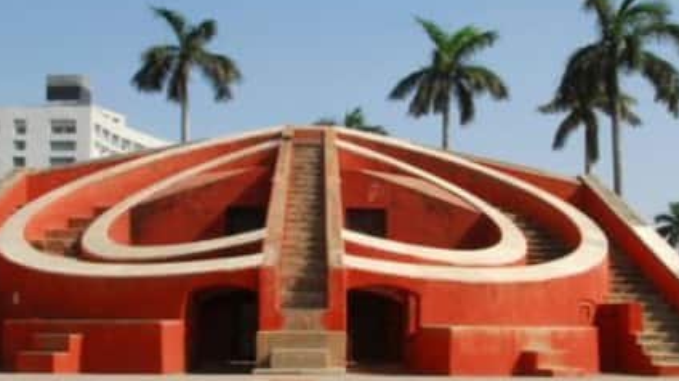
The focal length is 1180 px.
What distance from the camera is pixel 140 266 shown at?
15.3 m

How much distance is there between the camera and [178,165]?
21.8 m

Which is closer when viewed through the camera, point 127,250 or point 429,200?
point 127,250

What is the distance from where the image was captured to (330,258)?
15075mm

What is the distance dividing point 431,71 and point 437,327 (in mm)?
22474

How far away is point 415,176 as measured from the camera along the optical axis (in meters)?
21.1

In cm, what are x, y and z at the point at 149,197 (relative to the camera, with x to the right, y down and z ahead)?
(-314, 12, 1945)

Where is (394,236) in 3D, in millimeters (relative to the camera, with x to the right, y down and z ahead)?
(931, 769, 19956)

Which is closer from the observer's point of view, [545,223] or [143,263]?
[143,263]

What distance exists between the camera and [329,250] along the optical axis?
50.8ft

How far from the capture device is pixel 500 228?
18.4 m

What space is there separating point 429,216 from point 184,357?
632 centimetres

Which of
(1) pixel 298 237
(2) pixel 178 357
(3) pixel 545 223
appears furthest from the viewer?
(3) pixel 545 223

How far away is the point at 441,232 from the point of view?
1976 cm

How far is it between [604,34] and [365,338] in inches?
556

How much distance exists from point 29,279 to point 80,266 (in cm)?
71

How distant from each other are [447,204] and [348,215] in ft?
6.11

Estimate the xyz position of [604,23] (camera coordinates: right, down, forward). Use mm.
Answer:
(6639, -4195, 29608)

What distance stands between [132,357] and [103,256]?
2.16 metres

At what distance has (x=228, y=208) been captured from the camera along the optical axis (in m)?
19.8

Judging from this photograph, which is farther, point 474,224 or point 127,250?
point 474,224

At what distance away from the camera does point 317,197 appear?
19.2 meters

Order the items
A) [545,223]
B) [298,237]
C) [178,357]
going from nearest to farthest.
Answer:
1. [178,357]
2. [298,237]
3. [545,223]
